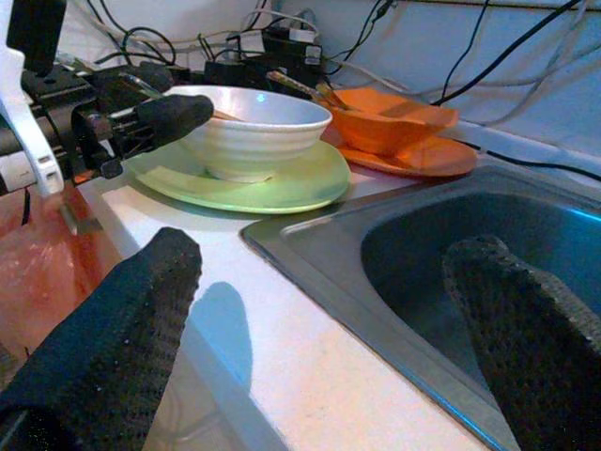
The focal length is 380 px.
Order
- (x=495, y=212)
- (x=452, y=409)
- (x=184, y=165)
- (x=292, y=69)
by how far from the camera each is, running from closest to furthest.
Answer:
(x=452, y=409)
(x=184, y=165)
(x=495, y=212)
(x=292, y=69)

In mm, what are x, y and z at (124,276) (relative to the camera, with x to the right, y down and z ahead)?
(-34, 11, 72)

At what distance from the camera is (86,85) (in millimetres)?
208

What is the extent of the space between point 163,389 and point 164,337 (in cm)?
1.1

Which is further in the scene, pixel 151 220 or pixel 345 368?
pixel 151 220

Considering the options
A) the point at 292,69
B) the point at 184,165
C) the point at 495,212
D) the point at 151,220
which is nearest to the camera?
the point at 151,220

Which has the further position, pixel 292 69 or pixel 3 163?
pixel 292 69

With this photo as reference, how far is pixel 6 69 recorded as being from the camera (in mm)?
176

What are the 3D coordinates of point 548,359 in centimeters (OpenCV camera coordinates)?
(4.4, 2.4, 6.6)

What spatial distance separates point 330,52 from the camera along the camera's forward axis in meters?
0.776

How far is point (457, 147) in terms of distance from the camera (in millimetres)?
505

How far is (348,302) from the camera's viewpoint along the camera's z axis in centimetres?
22.2

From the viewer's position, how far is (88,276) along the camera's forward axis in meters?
0.472

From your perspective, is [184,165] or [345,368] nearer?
[345,368]

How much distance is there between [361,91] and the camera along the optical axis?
56.4 centimetres

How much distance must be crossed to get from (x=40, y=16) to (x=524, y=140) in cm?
55.9

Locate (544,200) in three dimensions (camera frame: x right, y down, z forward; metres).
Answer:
(0.284, -0.024, 0.436)

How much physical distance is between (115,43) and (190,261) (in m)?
0.787

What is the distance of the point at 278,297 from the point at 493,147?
1.556 feet

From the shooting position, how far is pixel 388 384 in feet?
0.562

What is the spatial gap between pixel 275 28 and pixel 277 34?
0.020 meters

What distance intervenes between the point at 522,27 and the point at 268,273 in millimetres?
491

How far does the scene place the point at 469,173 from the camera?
18.43 inches
